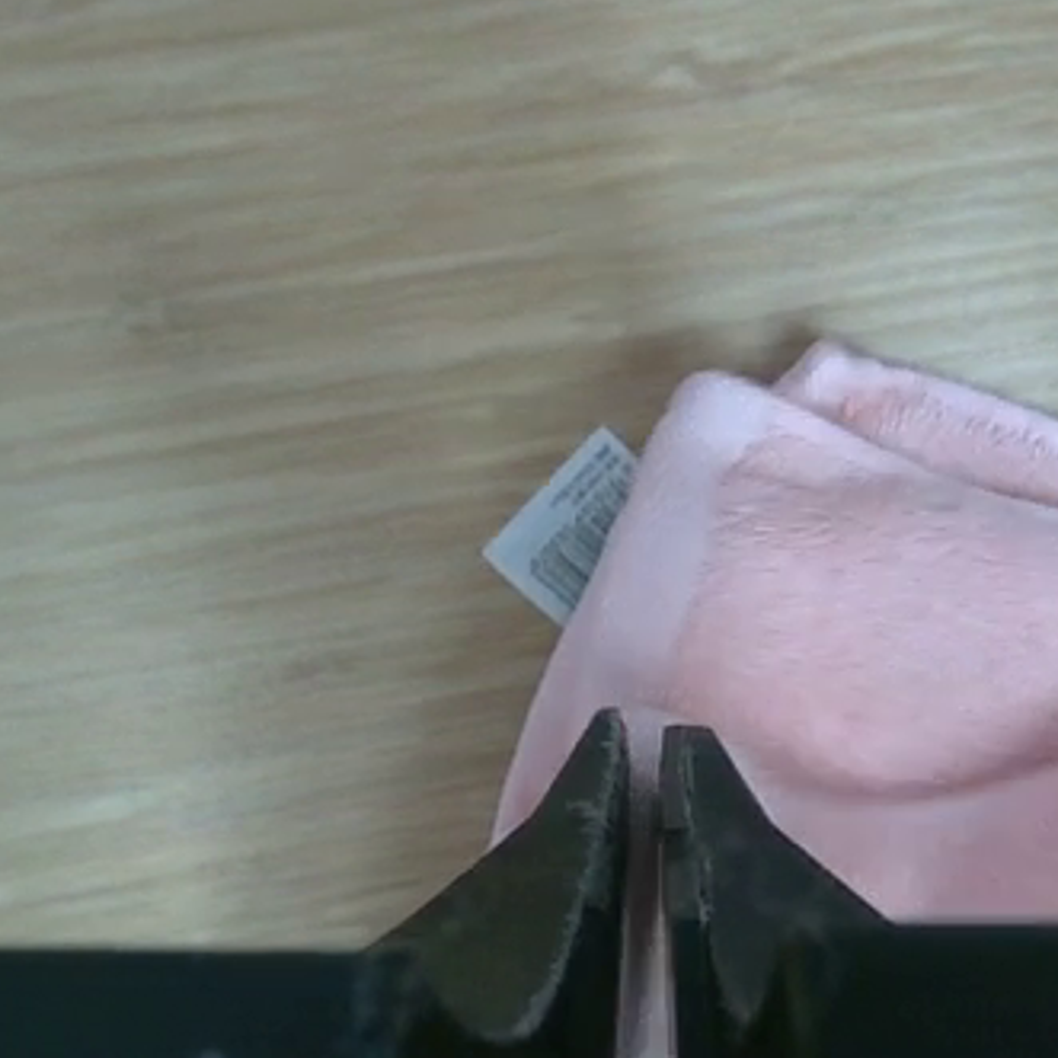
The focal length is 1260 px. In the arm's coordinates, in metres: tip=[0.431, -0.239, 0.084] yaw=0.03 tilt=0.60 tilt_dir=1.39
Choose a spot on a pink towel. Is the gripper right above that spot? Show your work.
Pink towel: at (1030, 676)
Spot straight below the gripper: (613, 627)
Error right in the picture ≈ 0.070 m
Error up in the picture ≈ -0.013 m
Picture right, in the arm's axes = (cos(yaw), sin(yaw)) = (cos(0.03), sin(0.03)) = (1.000, 0.030)
Picture up, in the arm's axes = (-sin(yaw), cos(yaw)) = (-0.030, 1.000)
Move = error right × picture right + error up × picture up = 0.070 × (1.000, 0.030) + (-0.013) × (-0.030, 1.000) = (0.070, -0.011) m
Target = tip + move = (0.431, -0.239) + (0.070, -0.011) = (0.501, -0.250) m
Length of the move = √(0.070² + (-0.011)²) = 0.071 m
Lined up (within 0.02 m)? 0.071 ≥ 0.02, so no
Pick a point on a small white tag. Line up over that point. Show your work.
Small white tag: at (544, 554)
Spot straight below the gripper: (613, 627)
Error right in the picture ≈ -0.009 m
Error up in the picture ≈ 0.006 m
Picture right, in the arm's axes = (cos(yaw), sin(yaw)) = (cos(0.03), sin(0.03)) = (1.000, 0.030)
Picture up, in the arm's axes = (-sin(yaw), cos(yaw)) = (-0.030, 1.000)
Move = error right × picture right + error up × picture up = -0.009 × (1.000, 0.030) + 0.006 × (-0.030, 1.000) = (-0.009, 0.006) m
Target = tip + move = (0.431, -0.239) + (-0.009, 0.006) = (0.422, -0.233) m
Length of the move = √((-0.009)² + 0.006²) = 0.011 m
Already lined up (within 0.02 m)? 0.011 < 0.02, so yes
